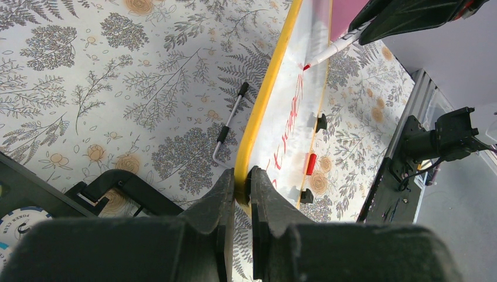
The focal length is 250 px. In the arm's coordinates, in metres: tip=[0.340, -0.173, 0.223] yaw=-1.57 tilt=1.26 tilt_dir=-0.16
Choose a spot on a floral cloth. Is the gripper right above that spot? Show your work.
Floral cloth: at (125, 70)
Going straight down, the gripper lands at: (176, 207)
Gap right in the picture ≈ -0.089 m
Gap up in the picture ≈ 0.179 m
Picture right, in the arm's axes = (cos(yaw), sin(yaw)) = (cos(-1.57), sin(-1.57)) = (0.001, -1.000)
Picture up, in the arm's axes = (-sin(yaw), cos(yaw)) = (1.000, 0.001)
Move = gap right · picture right + gap up · picture up = -0.089 · (0.001, -1.000) + 0.179 · (1.000, 0.001) = (0.179, 0.089) m
Target = tip + move = (0.340, -0.173) + (0.179, 0.089) = (0.519, -0.084) m
Distance to move = √(0.179² + 0.089²) = 0.200 m
Lined up (within 0.02 m)? 0.200 ≥ 0.02, so no
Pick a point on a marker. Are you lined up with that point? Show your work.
Marker: at (347, 39)
Going straight down, the gripper lands at: (176, 207)
Gap right in the picture ≈ 0.099 m
Gap up in the picture ≈ 0.136 m
Picture right, in the arm's axes = (cos(yaw), sin(yaw)) = (cos(-1.57), sin(-1.57)) = (0.001, -1.000)
Picture up, in the arm's axes = (-sin(yaw), cos(yaw)) = (1.000, 0.001)
Move = gap right · picture right + gap up · picture up = 0.099 · (0.001, -1.000) + 0.136 · (1.000, 0.001) = (0.136, -0.099) m
Target = tip + move = (0.340, -0.173) + (0.136, -0.099) = (0.476, -0.272) m
Distance to move = √(0.136² + (-0.099)²) = 0.168 m
Lined up (within 0.02 m)? 0.168 ≥ 0.02, so no
